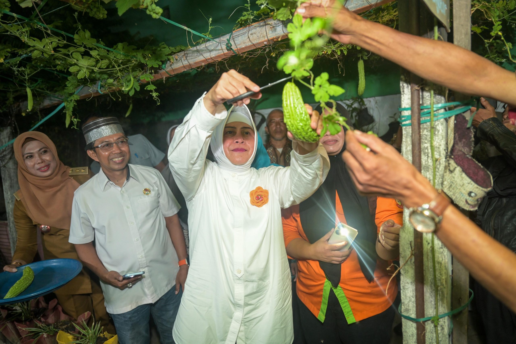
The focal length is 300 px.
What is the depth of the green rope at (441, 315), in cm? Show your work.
Endpoints: (397, 311), (474, 296)
Real size ~ 39.3 cm
Apparent size = sqrt((474 - 397)**2 + (311 - 296)**2) = 78 px
Depth = focal length * real size / apparent size = 300 * 39.3 / 78 = 151.2 cm
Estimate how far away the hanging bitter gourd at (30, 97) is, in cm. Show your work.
Endpoints: (27, 86), (29, 111)
Real size ~ 26.9 cm
Apparent size = sqrt((29 - 27)**2 + (111 - 86)**2) = 25 px
Depth = focal length * real size / apparent size = 300 * 26.9 / 25 = 322.8 cm
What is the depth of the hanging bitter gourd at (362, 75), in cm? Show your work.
Endpoints: (361, 58), (361, 95)
Real size ~ 33.9 cm
Apparent size = 95 - 58 = 37 px
Depth = focal length * real size / apparent size = 300 * 33.9 / 37 = 274.9 cm
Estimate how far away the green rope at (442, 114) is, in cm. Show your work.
Endpoints: (401, 114), (475, 105)
Real size ~ 33.0 cm
Apparent size = sqrt((475 - 401)**2 + (114 - 105)**2) = 75 px
Depth = focal length * real size / apparent size = 300 * 33.0 / 75 = 132.0 cm
